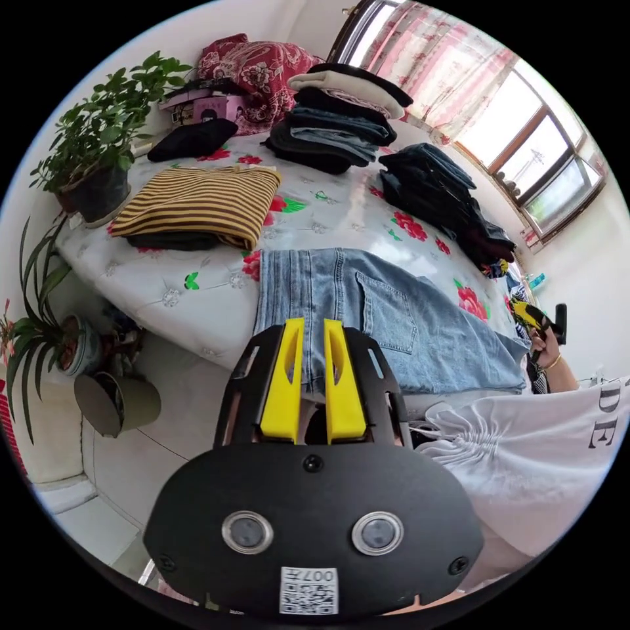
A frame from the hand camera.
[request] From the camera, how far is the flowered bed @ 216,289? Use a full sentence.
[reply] The camera's distance to the flowered bed @ 216,289 comes out to 0.347 meters.
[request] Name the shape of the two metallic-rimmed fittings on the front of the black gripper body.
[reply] They are round.
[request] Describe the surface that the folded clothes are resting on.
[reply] They are on a broad, pale, shiny surface printed with red flowers and green leaves.
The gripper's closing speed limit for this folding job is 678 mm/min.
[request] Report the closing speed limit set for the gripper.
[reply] The closing speed limit is 678 mm/min.
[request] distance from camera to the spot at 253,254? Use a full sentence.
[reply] From the lens, the spot at 253,254 is about 0.404 meters away.
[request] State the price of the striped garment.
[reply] I can't tell the garment's price from the photo.
